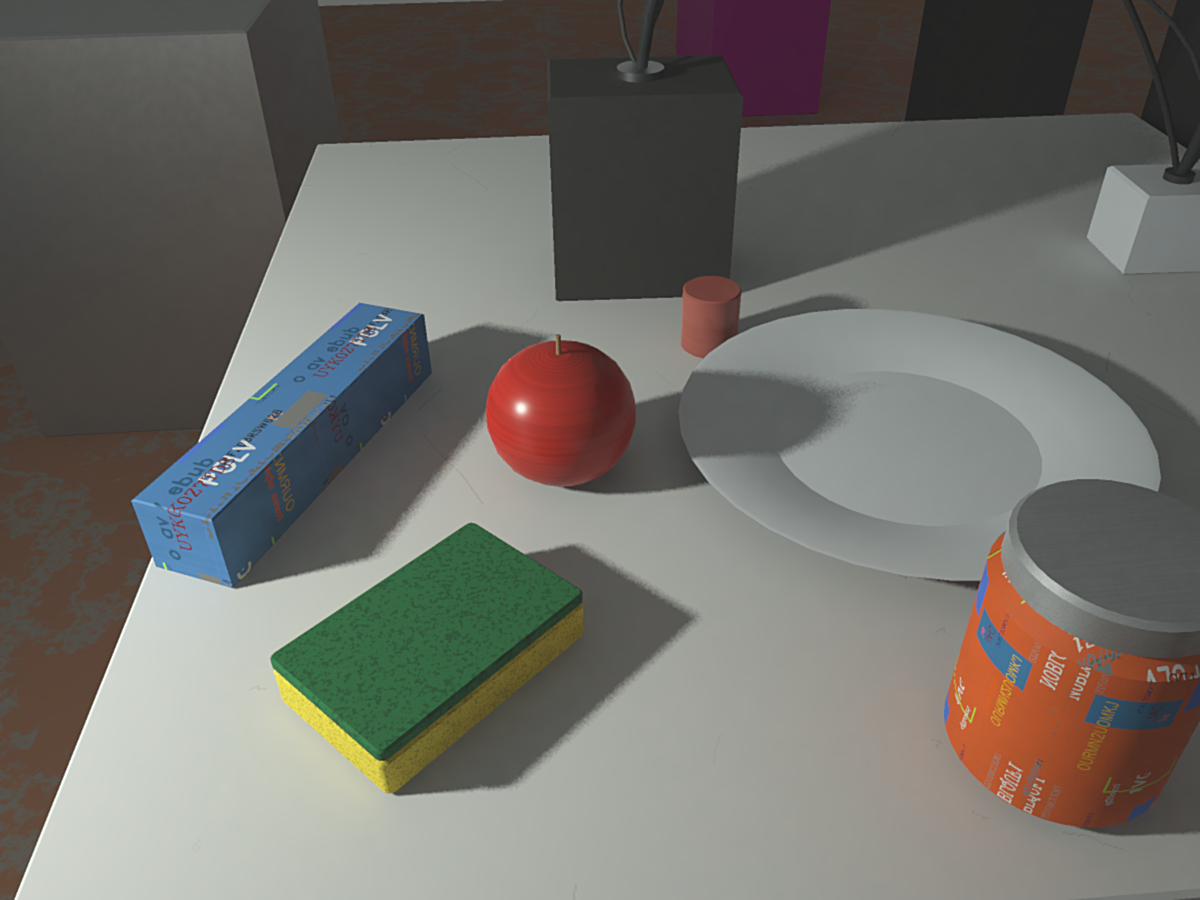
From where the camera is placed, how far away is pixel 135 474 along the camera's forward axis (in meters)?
1.754

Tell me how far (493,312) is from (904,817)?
0.411 metres

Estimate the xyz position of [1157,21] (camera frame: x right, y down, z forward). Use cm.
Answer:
(226.1, -173.8, 409.0)

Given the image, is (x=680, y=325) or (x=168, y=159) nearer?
(x=680, y=325)

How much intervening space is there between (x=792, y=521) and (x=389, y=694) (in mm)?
199

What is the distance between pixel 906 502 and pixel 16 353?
1.710 meters

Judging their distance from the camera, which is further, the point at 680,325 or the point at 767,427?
the point at 680,325

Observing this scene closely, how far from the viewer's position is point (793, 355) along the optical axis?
0.588 meters

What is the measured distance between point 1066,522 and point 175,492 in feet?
1.176

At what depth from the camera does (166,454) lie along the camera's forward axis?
5.906 feet

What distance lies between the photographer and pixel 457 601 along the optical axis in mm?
409

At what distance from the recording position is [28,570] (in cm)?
156.2

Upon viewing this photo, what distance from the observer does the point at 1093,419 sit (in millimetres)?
529

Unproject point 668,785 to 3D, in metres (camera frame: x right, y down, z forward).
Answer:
(0.025, 0.123, 0.369)

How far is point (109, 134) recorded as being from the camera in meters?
1.532

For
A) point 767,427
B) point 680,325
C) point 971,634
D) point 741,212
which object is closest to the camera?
point 971,634

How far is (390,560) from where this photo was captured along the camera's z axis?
18.40 inches
